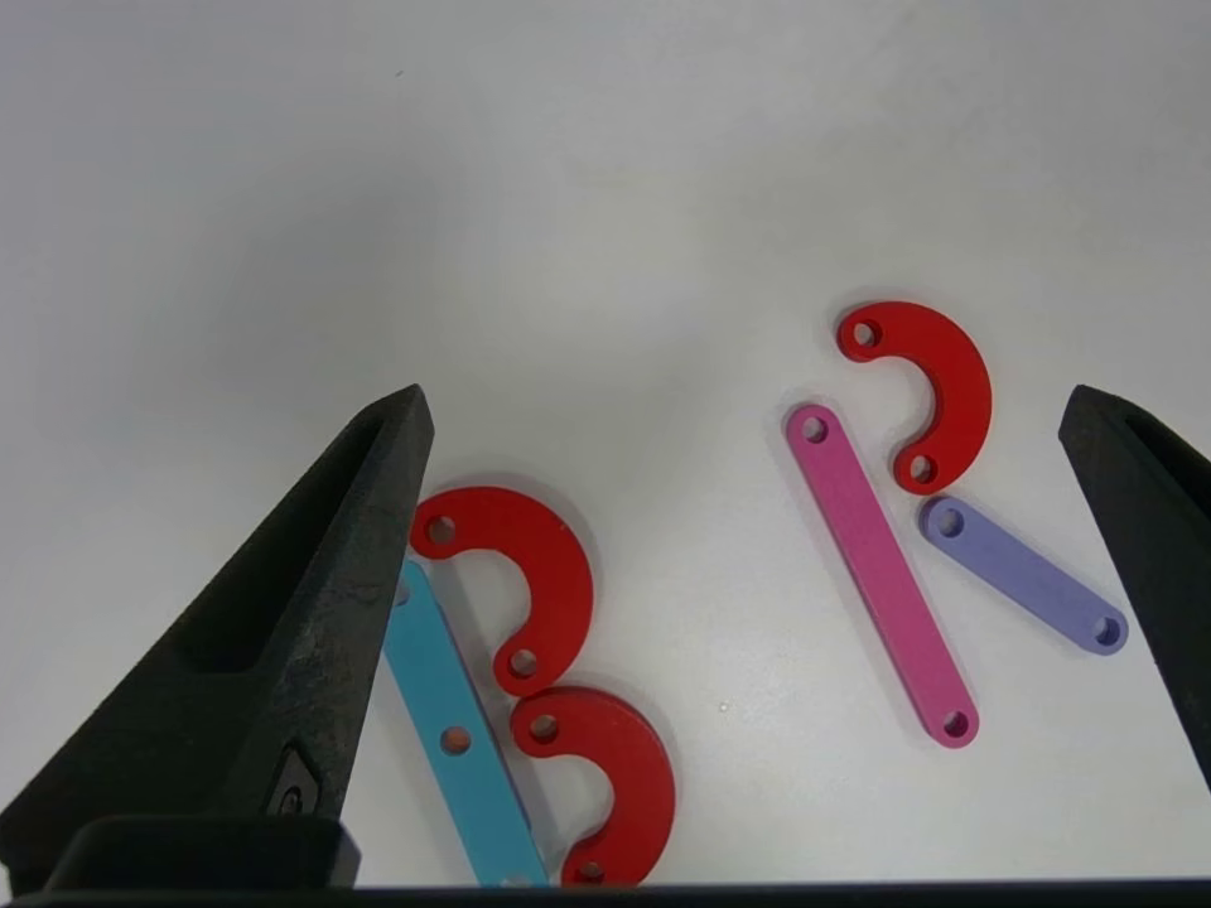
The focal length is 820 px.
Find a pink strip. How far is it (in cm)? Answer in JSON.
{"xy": [818, 439], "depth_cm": 28.2}
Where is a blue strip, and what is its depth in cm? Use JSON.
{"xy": [420, 647], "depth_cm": 25.4}
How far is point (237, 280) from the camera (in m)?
0.261
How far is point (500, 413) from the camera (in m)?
0.269
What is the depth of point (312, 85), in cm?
26.6
